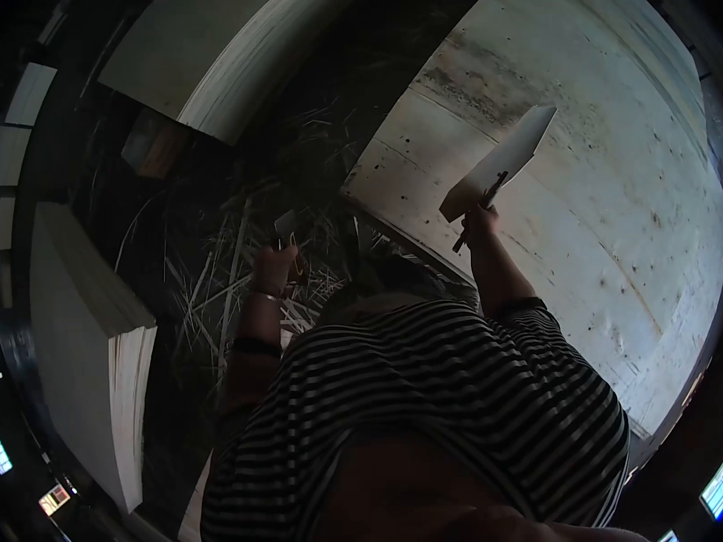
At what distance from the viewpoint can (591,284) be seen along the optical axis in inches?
23.14

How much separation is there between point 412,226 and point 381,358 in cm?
46.3

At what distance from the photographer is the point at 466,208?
0.535 metres

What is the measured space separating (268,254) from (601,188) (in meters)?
0.851

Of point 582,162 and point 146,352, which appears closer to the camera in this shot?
point 582,162

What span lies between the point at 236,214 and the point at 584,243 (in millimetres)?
1474

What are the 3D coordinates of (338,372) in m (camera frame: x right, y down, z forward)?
(-0.021, 0.092, 0.240)

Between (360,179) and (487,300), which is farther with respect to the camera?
(360,179)

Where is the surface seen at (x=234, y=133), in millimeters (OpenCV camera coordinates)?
(-599, -656, 1107)

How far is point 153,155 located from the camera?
1.157 m

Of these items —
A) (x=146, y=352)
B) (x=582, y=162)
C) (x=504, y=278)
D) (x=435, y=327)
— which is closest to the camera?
(x=435, y=327)

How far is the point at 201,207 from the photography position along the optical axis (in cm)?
134.4

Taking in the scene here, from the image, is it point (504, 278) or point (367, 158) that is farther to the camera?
point (367, 158)

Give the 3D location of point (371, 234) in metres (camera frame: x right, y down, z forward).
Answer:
(0.049, -0.169, 1.293)

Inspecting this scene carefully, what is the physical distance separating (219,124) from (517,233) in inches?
45.92

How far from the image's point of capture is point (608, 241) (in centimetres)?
55.5

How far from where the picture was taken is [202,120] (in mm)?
841

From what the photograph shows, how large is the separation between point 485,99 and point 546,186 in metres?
0.268

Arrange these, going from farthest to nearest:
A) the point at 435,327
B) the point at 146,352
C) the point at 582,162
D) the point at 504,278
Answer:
the point at 146,352 > the point at 582,162 > the point at 504,278 > the point at 435,327

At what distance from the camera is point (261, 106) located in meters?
1.117

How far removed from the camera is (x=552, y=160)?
21.73 inches

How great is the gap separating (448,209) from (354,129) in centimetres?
89.7

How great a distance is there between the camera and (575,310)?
618mm
